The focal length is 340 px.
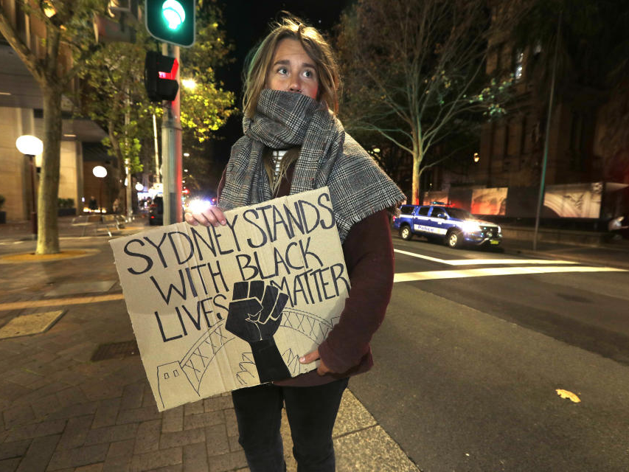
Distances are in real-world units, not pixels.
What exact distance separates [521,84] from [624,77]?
8.39m

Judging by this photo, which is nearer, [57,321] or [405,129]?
[57,321]

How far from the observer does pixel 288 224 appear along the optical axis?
4.10 feet

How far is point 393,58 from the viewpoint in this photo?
59.9 feet

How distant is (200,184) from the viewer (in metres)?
72.4

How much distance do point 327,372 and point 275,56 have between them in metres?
1.28

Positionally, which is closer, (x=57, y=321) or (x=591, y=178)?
(x=57, y=321)

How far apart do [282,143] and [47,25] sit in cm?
960

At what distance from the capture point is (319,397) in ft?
4.35

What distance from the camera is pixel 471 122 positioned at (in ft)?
91.4

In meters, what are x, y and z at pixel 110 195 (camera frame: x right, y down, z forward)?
(-21.03, -4.22, 35.71)

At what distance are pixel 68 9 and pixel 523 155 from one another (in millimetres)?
25741

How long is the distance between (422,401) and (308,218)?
2355mm

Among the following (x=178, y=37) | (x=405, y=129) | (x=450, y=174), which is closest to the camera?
(x=178, y=37)

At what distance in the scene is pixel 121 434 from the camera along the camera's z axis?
2.35m

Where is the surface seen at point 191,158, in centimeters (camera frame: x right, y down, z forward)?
(-1977, -1250, 5525)

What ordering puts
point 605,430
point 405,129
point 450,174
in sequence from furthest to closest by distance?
point 450,174 > point 405,129 > point 605,430

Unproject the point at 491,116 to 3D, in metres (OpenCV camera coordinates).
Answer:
(12.84, -8.62, 24.42)

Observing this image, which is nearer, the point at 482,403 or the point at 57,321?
the point at 482,403

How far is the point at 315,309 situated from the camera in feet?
4.13

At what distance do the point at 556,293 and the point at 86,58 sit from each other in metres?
11.6

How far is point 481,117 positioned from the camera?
27113 mm

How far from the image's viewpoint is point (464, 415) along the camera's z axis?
266 centimetres
